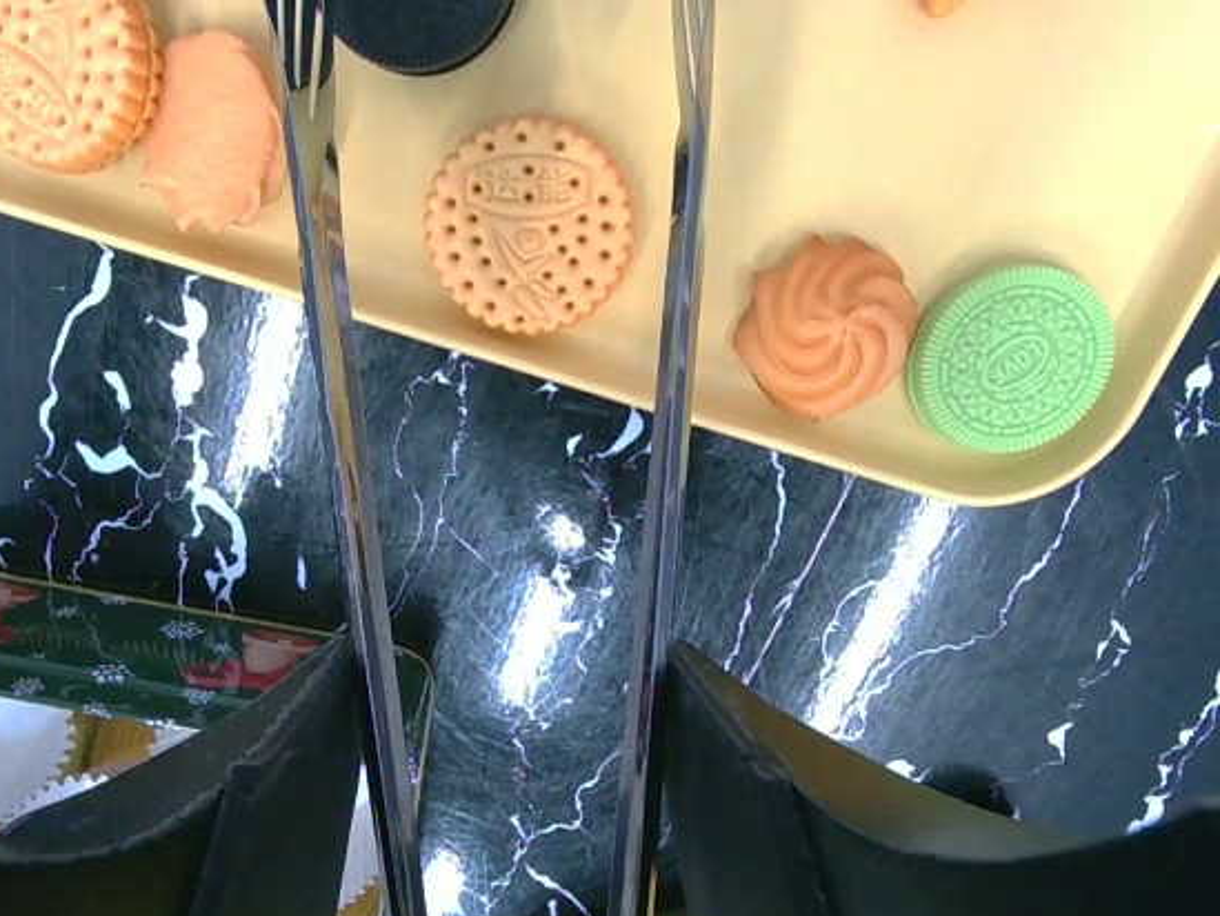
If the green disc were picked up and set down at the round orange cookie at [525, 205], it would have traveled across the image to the left.
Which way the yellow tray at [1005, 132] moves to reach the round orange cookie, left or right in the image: left.
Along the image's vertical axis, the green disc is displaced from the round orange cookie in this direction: down.
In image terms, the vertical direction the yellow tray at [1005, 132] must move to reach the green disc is down.
